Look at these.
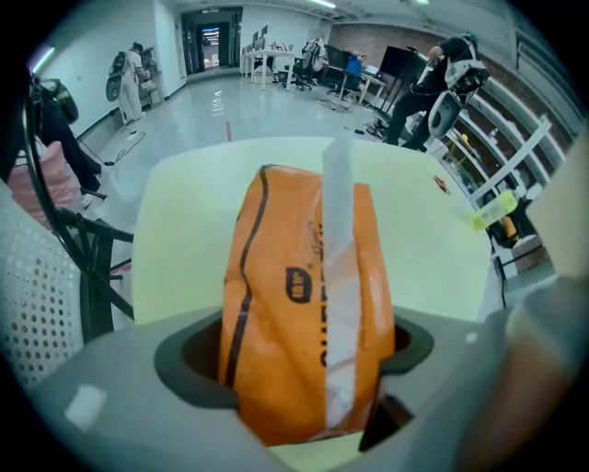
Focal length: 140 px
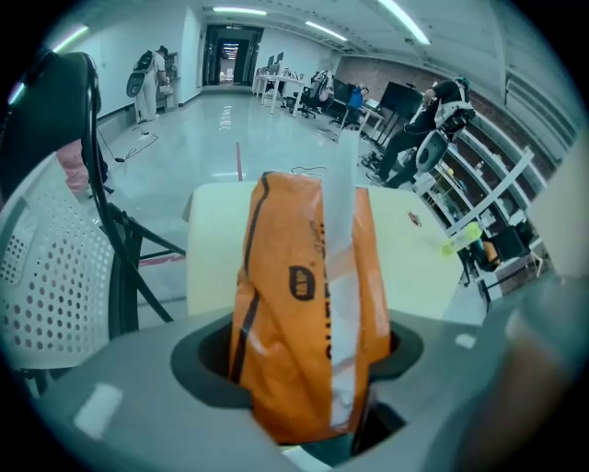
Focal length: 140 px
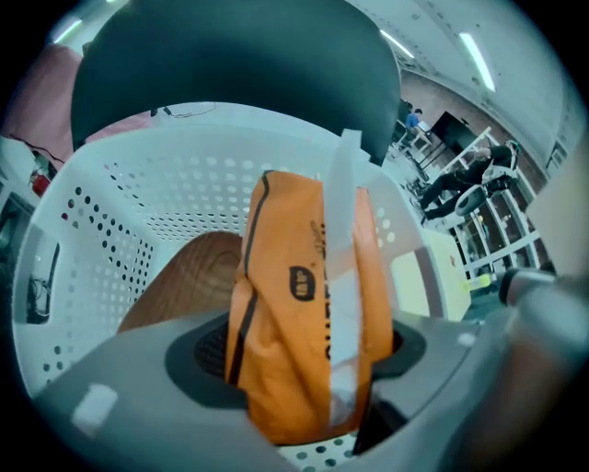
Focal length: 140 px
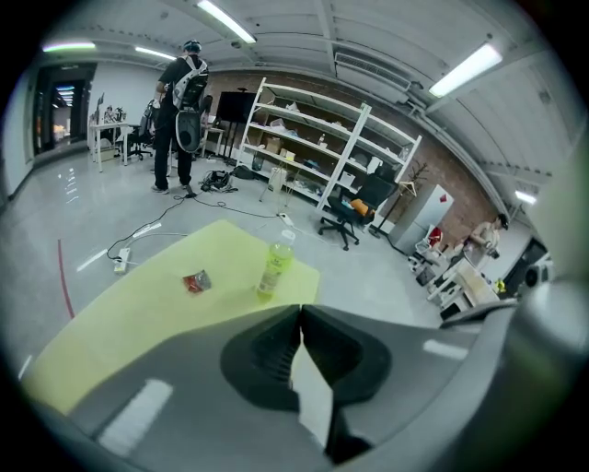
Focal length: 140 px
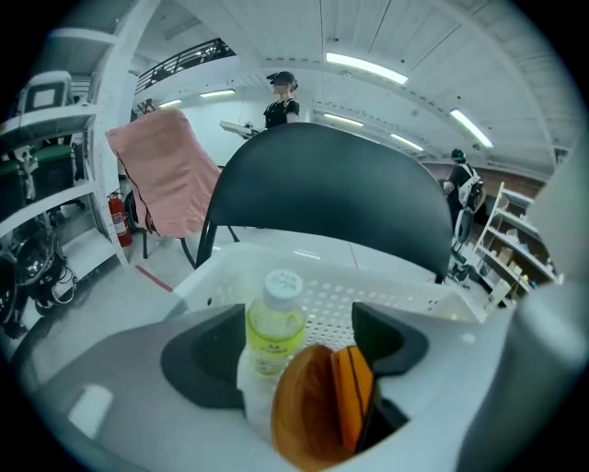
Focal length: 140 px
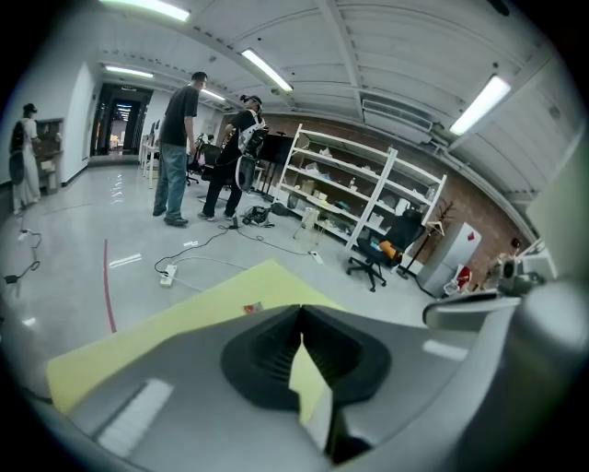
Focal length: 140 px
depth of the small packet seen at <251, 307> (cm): 44.3
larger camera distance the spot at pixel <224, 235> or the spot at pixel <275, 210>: spot at pixel <275, 210>
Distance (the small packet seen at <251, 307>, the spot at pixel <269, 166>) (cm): 381.1
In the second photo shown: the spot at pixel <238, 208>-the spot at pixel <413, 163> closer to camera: spot at pixel <238, 208>
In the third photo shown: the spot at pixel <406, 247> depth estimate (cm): 11.1
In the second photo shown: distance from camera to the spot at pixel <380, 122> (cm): 273.1
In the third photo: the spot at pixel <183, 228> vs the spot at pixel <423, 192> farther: spot at pixel <423, 192>
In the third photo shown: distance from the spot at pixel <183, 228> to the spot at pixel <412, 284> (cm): 55.2
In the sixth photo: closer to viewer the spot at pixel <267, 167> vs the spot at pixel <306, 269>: spot at pixel <306, 269>
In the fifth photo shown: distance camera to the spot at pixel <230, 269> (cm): 13.4
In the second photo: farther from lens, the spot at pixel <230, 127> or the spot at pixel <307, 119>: spot at pixel <307, 119>
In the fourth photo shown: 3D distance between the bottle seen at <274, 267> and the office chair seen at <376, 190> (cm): 180.9
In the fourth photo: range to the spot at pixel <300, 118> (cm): 208.7
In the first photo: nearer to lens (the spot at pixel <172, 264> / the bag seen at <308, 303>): bag seen at <308, 303>
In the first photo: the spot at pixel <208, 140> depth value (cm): 86.7
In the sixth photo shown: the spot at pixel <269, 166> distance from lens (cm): 351.8
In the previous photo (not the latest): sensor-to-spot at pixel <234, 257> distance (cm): 13.5
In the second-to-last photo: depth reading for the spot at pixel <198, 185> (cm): 55.2
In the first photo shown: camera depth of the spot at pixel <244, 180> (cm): 16.6
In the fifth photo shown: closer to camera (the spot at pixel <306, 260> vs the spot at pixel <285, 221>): spot at pixel <306, 260>
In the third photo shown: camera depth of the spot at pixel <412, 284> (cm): 33.4
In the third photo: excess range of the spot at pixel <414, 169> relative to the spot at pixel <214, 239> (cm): 232.8
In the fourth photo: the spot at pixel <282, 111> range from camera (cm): 193.6
